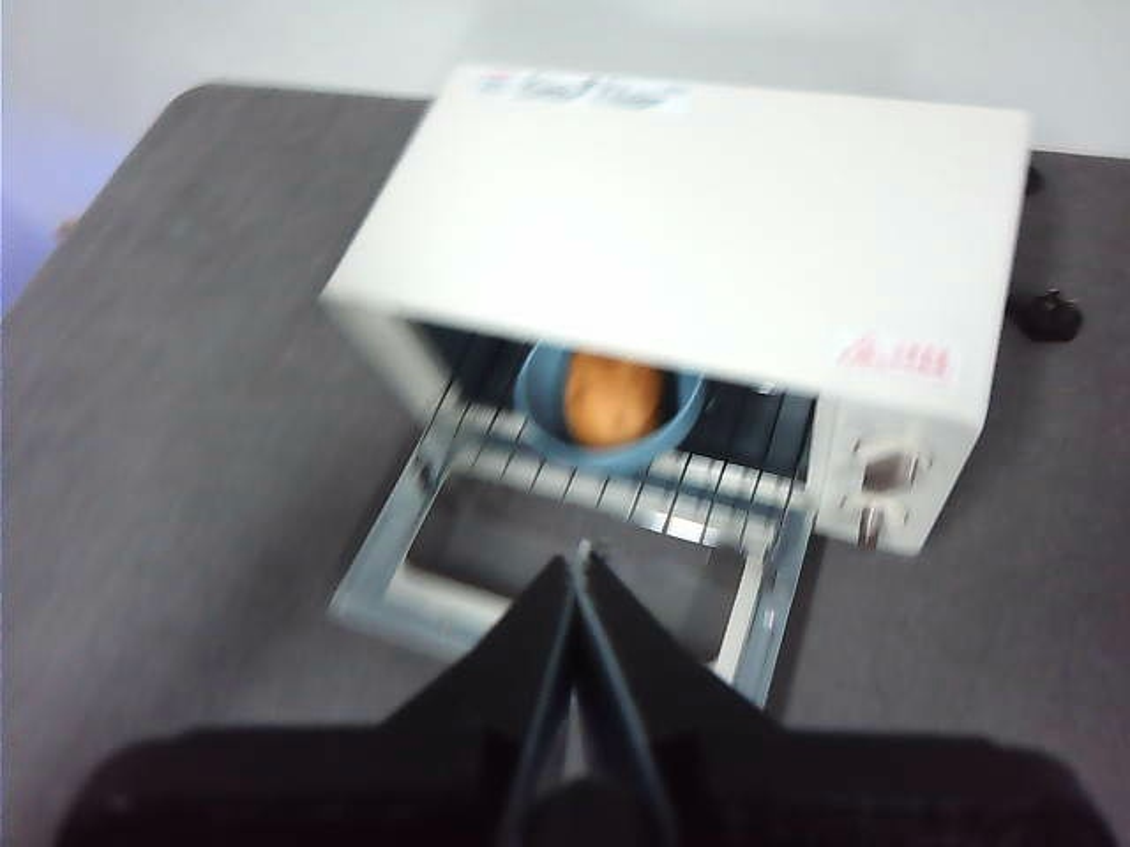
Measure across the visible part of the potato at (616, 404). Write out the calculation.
Real span: about 6.1 cm
Edges: (563, 396), (661, 412)
Apparent span = sqrt((661 - 563)^2 + (412 - 396)^2) = 99 px
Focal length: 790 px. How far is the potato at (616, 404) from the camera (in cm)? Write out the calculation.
Depth = focal length * real span / apparent span = 790 * 6.1 / 99 = 48.7 cm
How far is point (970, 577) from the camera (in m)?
0.513
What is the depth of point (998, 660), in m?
0.487
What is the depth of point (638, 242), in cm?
42.9
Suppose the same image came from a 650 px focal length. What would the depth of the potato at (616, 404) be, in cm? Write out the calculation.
Depth = focal length * real span / apparent span = 650 * 6.1 / 99 = 40.1 cm
